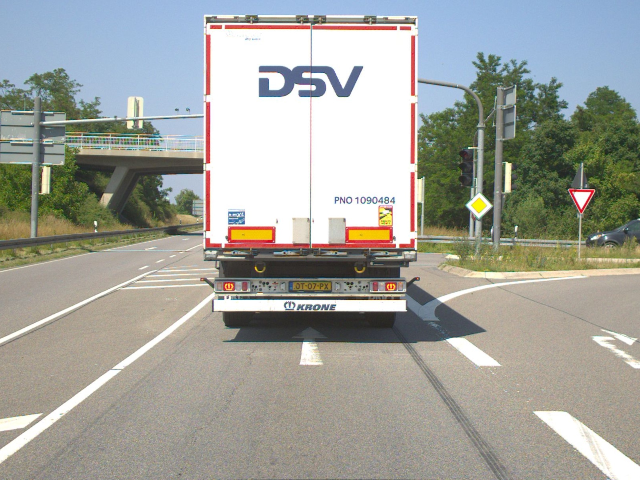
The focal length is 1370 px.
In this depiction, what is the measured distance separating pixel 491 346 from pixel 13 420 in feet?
24.2

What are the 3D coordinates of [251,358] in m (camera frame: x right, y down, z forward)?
(-0.72, 1.23, 14.33)

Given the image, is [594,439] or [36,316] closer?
[594,439]

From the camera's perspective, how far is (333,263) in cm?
1978

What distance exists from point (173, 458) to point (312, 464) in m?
0.89

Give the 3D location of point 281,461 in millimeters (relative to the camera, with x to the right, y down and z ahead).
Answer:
(-235, 1345, 8396)

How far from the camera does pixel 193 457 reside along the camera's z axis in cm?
850

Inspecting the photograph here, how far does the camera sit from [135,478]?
25.6 ft

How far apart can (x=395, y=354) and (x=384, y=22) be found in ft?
13.0

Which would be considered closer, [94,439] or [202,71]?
[94,439]

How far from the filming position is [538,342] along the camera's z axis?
16.5 metres

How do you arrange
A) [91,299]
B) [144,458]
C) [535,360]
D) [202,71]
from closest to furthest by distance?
[144,458]
[535,360]
[202,71]
[91,299]

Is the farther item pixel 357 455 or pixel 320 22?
pixel 320 22

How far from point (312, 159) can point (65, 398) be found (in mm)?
6360

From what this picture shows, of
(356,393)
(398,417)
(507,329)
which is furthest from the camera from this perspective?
(507,329)

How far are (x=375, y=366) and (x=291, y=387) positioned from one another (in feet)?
7.00

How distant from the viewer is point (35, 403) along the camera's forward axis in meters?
10.8

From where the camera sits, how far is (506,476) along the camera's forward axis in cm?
801

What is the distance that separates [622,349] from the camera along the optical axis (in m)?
15.8

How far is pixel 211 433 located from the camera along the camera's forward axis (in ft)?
31.1

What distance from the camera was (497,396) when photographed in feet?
38.0

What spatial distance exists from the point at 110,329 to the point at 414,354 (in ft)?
15.4

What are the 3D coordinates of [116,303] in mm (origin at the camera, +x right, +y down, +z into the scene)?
(-3389, 1046, 22782)
